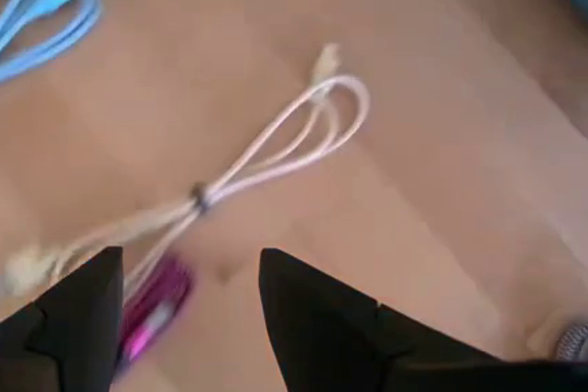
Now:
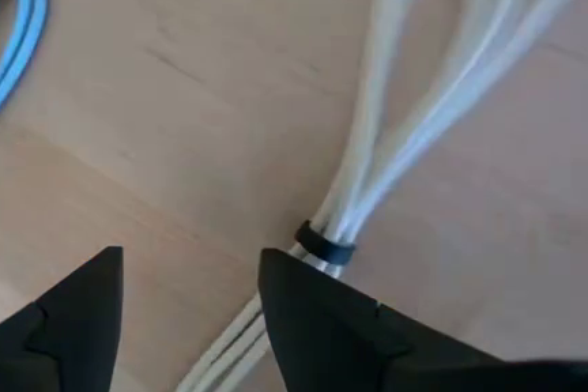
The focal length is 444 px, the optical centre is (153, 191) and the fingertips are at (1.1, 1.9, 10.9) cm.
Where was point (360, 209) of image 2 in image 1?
[225, 189]
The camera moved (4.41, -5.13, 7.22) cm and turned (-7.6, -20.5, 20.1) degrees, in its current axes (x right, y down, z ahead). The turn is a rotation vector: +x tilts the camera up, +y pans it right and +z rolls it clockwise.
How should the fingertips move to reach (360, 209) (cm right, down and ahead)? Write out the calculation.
In image 1: (225, 189)
Lens distortion: small
Corrected for the turn = (225, 189) rotated by (7.6, 20.5, -20.1) degrees = (388, 67)
Shift in y = 67 − 209 = -142 px
Pixels from centre = 67 − 191 = -124 px
Depth = (focal length × move down − pixels from centre × move ahead) ÷ shift = (444 × (-5.13) − (-124) × 7.22) ÷ (-142) = (-2277.72 − (-895.28)) ÷ (-142) = -1382.44 ÷ (-142) = 9.7 cm
Right of the camera = (x − centre x) × depth ÷ focal length = (360 − 153) × 9.7 ÷ 444 = 4.5 cm
Down from the camera = (y − centre y) × depth ÷ focal length = (209 − 191) × 9.7 ÷ 444 = 0.4 cm
From the fingertips = (right, down, depth) − fingertips = (4.5, 0.4, 9.7) − (1.1, 1.9, 10.9) = (3.4, -1.5, -1.2) cm
If I closed now, would that point be between the fingertips? no
